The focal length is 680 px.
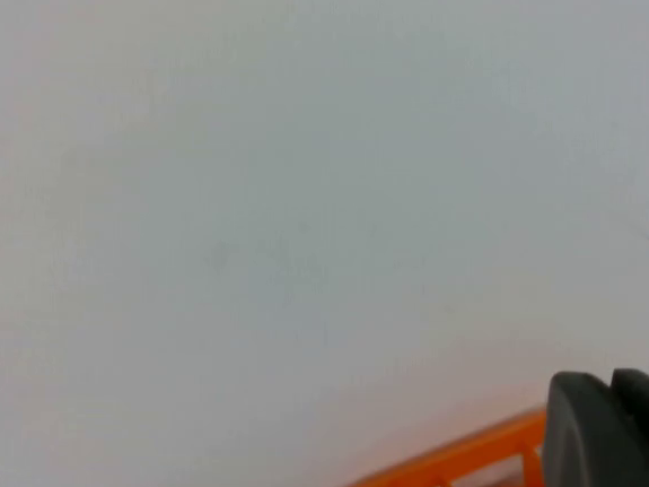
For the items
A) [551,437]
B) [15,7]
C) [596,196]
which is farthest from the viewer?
[596,196]

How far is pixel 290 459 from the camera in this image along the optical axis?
1.439 feet

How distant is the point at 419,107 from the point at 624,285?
20.9cm

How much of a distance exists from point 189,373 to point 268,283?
0.068 meters

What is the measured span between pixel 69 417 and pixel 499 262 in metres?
0.273

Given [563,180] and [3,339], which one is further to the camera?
[563,180]

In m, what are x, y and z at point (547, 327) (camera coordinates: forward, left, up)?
(0.474, -0.155, -0.058)

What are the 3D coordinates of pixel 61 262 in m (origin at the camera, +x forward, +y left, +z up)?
(0.359, 0.136, -0.010)

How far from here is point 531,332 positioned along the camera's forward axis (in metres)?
0.471

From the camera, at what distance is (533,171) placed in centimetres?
42.9

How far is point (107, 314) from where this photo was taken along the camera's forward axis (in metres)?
0.368

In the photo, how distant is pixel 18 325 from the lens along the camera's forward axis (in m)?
0.355

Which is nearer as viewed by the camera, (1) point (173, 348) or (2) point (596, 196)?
(1) point (173, 348)

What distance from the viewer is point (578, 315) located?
0.478 metres

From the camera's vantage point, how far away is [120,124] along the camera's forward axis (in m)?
0.354

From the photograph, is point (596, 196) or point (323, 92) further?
point (596, 196)

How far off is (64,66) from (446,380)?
0.986ft

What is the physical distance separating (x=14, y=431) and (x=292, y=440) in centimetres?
16.1

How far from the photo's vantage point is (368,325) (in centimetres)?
42.4

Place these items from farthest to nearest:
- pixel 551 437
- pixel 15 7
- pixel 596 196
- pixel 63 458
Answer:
pixel 596 196 → pixel 63 458 → pixel 15 7 → pixel 551 437

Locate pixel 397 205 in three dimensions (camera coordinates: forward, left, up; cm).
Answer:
(40.6, -4.4, 2.3)

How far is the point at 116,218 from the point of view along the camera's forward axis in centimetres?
36.4

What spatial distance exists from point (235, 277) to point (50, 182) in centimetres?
10.7
